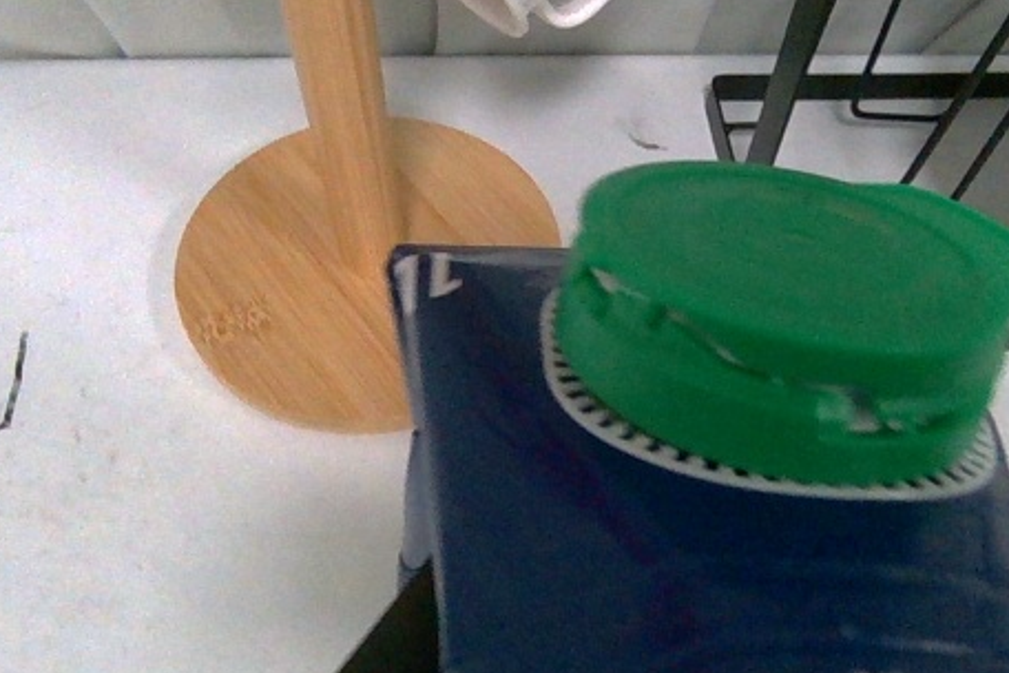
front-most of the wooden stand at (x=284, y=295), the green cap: the green cap
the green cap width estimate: 0.036 m
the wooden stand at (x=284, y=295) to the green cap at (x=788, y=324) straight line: 0.240 m
